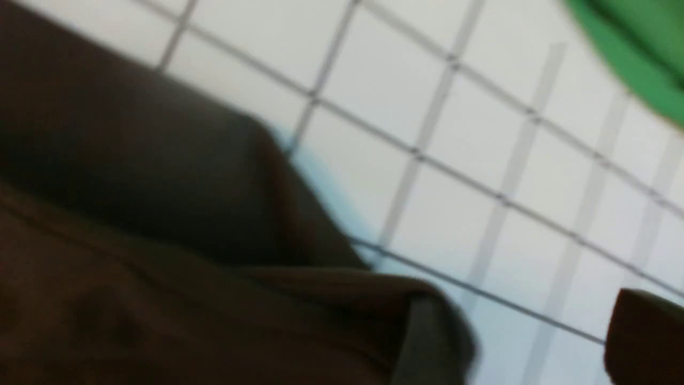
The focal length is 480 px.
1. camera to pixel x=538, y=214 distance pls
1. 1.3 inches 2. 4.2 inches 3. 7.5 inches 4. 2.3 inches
3. 7.5 inches
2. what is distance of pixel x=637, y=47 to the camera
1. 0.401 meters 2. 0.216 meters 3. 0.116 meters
2. 0.216 meters
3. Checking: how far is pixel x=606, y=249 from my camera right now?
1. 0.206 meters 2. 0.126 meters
1. 0.206 meters
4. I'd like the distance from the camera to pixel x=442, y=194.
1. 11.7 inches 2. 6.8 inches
2. 6.8 inches
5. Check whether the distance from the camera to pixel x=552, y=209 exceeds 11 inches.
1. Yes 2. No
2. No
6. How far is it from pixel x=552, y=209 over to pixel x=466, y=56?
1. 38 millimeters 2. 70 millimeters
2. 70 millimeters
